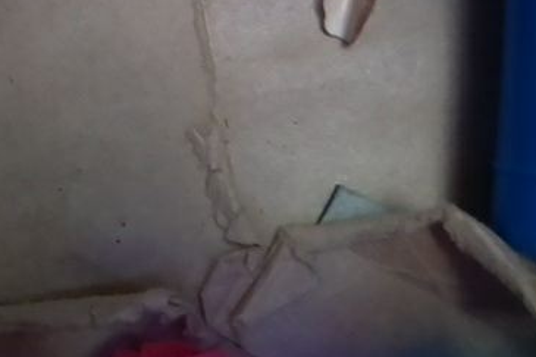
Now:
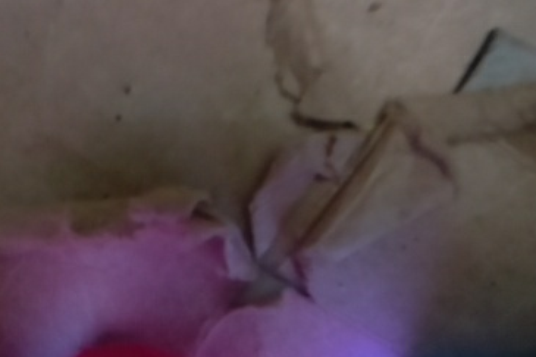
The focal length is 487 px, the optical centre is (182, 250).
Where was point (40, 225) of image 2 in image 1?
[72, 310]
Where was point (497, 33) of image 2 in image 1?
[339, 187]
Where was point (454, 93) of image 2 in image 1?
[316, 223]
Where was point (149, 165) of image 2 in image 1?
[138, 269]
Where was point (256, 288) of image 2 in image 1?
[207, 341]
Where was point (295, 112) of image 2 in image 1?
[225, 236]
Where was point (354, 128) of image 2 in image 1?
[259, 246]
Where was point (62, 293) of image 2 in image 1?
[85, 350]
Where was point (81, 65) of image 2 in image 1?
[94, 210]
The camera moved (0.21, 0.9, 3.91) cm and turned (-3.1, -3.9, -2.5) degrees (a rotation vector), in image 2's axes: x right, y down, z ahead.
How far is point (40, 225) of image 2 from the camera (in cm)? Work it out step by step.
Match in image 1: (72, 310)
Lens distortion: small
Corrected for the turn = (72, 310) rotated by (3.1, 3.9, 2.5) degrees = (105, 279)
Shift in x = 105 - 40 = 65 px
Pixels from centre = 105 - 182 = -77 px
Depth = (focal length * move right - pixels from centre * move ahead) / shift = (487 * 0.21 - (-77) * 3.91) / 65 = (102.27 - (-301.07)) / 65 = 403.34 / 65 = 6.2 cm
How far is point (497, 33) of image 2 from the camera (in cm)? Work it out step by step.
Match in image 1: (339, 187)
Lens distortion: too large to triangulate
Depth: about 5.3 cm
